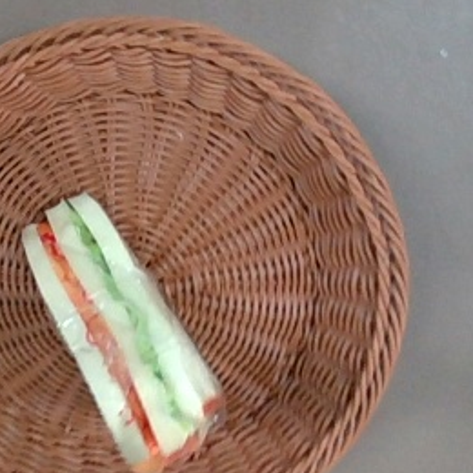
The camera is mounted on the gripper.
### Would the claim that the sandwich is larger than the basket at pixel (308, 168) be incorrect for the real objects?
Yes

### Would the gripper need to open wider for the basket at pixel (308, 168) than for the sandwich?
Yes

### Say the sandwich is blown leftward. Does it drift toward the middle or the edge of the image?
The edge

